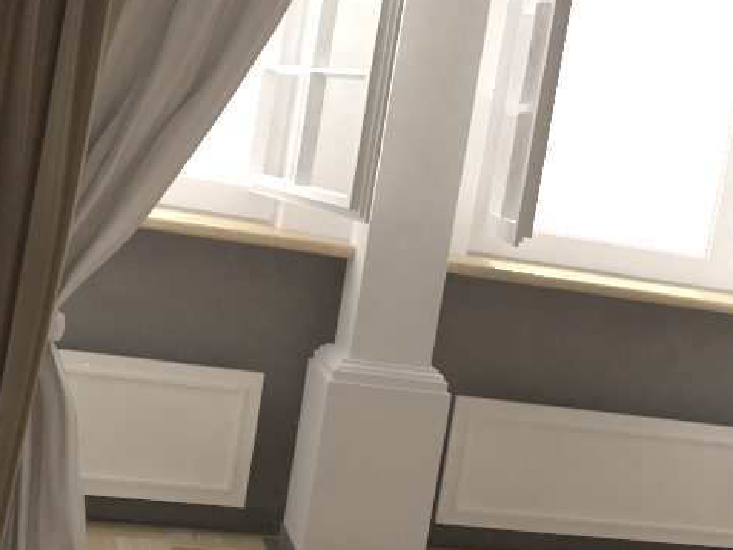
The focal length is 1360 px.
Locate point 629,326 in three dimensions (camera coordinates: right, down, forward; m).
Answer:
(0.74, 0.14, 3.77)

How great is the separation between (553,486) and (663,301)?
0.59 metres

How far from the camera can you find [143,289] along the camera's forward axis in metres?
3.51

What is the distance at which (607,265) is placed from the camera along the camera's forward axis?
3851mm

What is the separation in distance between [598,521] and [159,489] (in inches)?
46.6

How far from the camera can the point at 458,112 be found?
323cm

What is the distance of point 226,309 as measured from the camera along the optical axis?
355cm

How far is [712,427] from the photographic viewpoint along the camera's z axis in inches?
147

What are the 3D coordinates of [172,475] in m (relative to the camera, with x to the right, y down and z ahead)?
(-0.48, 0.50, 3.47)

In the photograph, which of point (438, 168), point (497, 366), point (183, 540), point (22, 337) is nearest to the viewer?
point (22, 337)

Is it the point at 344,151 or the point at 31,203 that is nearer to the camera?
the point at 31,203

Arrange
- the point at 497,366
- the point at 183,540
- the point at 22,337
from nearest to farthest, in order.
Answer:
the point at 22,337 → the point at 183,540 → the point at 497,366

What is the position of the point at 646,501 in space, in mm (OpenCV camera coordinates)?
(778, 633, 3724)

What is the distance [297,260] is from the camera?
11.7ft

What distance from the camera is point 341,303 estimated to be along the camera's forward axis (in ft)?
11.2

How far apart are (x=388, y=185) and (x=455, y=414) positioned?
2.32 ft

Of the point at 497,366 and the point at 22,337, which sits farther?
the point at 497,366

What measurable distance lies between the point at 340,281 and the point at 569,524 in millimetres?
916

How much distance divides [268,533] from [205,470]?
0.88ft

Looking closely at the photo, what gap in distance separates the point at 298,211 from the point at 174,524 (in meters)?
0.87

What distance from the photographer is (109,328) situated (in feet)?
11.5

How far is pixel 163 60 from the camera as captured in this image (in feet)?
8.92
